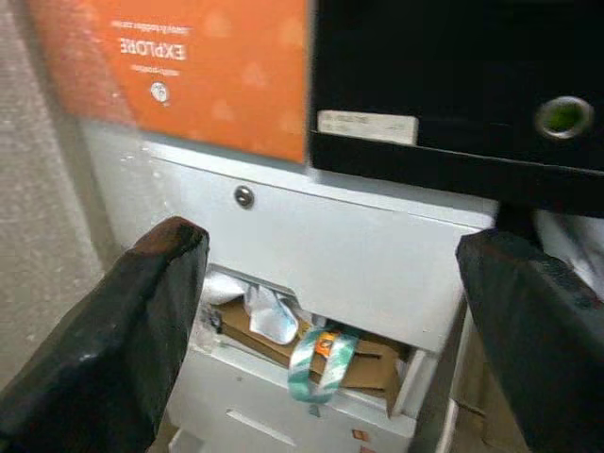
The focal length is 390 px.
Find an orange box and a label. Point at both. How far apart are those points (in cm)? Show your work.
Orange box: at (207, 71), depth ≈ 29.9 cm
Label: at (367, 125), depth ≈ 26.8 cm
Gap across the image ≈ 13.0 cm
Depth gap = 29.9 - 26.8 = 3.1 cm
Total distance = √(gap across the image² + depth gap²) = √(13.0² + 3.1²) = 13.4 cm
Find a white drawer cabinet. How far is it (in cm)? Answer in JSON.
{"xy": [358, 242], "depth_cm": 33.8}
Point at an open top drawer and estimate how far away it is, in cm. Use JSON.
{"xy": [312, 363], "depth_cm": 44.0}
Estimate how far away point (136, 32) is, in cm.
30.2
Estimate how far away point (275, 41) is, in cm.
26.8
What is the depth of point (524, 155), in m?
0.237
